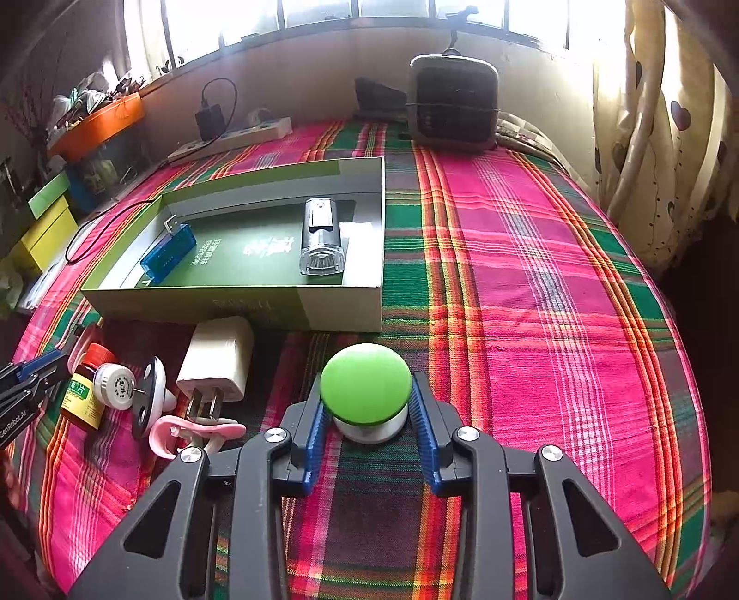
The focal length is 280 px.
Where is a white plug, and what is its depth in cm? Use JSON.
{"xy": [217, 360], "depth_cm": 11.7}
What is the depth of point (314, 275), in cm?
17.6
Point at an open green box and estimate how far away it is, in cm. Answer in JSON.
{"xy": [231, 296], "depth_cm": 13.2}
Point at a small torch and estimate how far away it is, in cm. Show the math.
Pixel: (322, 243)
Edge pixels: (301, 236), (341, 236)
Span in the image = 341 − 301 = 40 px
Actual span ≈ 2.5 cm
Depth = focal length × actual span ÷ span in the image = 280 × 2.5 ÷ 40 = 17.5 cm
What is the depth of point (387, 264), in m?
0.183
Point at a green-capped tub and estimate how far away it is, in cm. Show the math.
Pixel: (366, 393)
Edge pixels: (319, 385), (409, 401)
Span in the image = √((409 − 319)² + (401 − 385)²) = 91 px
Actual span ≈ 3.4 cm
Depth = focal length × actual span ÷ span in the image = 280 × 3.4 ÷ 91 = 10.5 cm
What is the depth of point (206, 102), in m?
0.367
